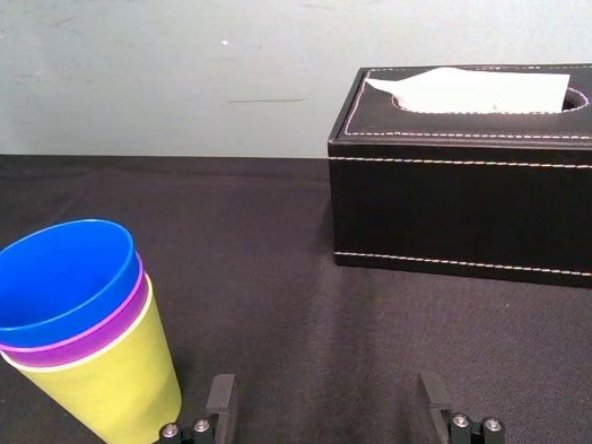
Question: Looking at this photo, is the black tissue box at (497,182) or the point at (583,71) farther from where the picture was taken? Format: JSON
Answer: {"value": "point at (583,71)"}

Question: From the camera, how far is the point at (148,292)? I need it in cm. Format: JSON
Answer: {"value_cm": 19.0}

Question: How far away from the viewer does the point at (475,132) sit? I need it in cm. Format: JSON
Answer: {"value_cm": 24.6}

